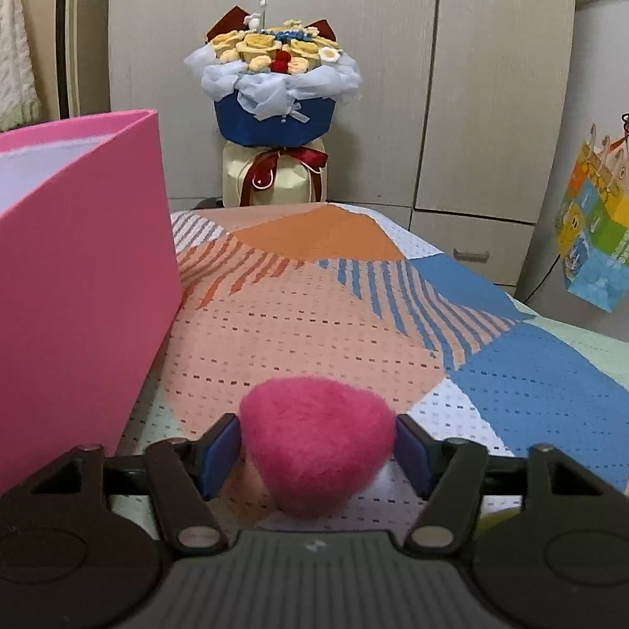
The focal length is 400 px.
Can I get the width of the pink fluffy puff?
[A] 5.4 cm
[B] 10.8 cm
A
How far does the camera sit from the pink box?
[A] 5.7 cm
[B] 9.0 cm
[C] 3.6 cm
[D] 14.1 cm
B
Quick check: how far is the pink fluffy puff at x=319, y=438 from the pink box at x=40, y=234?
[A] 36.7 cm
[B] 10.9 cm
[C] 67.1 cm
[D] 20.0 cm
B
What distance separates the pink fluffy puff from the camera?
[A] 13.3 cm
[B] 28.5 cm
A
